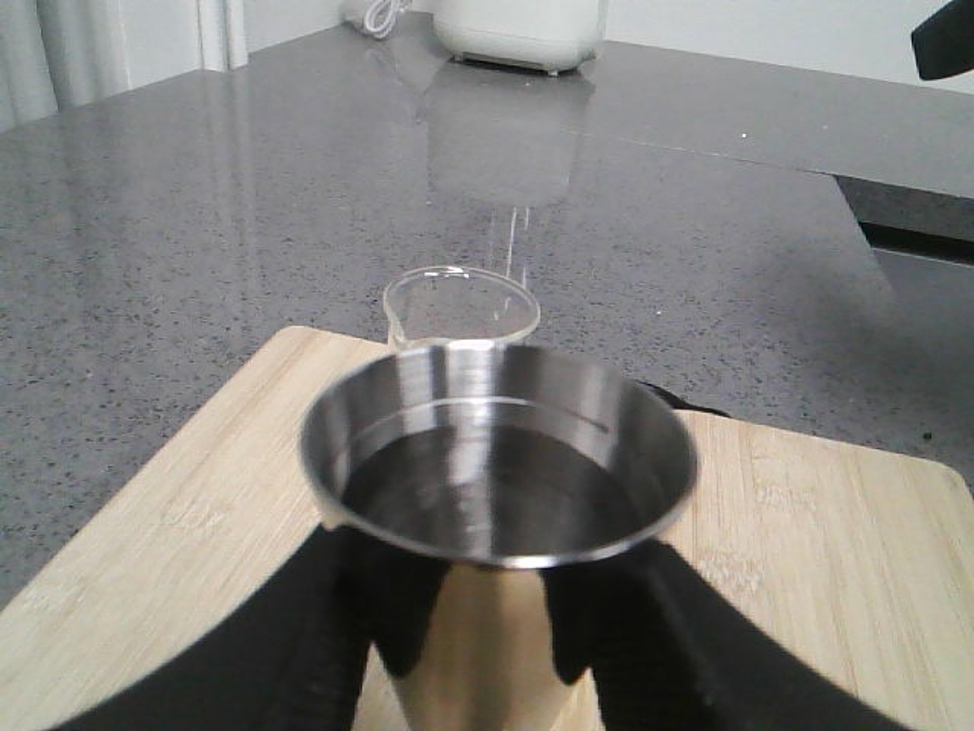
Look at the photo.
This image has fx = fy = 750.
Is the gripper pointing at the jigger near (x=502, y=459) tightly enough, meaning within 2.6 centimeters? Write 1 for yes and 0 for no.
1
